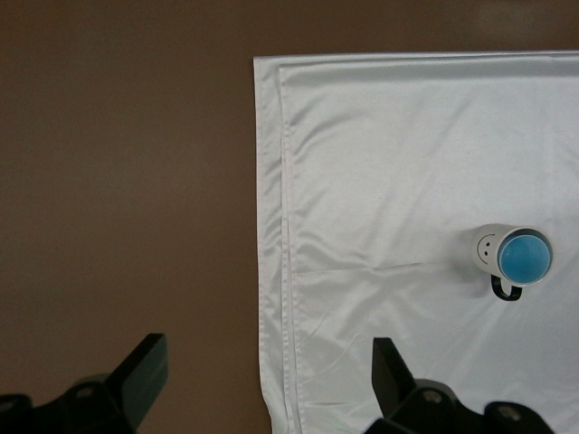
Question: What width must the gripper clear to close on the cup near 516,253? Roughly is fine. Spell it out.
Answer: one hundred millimetres

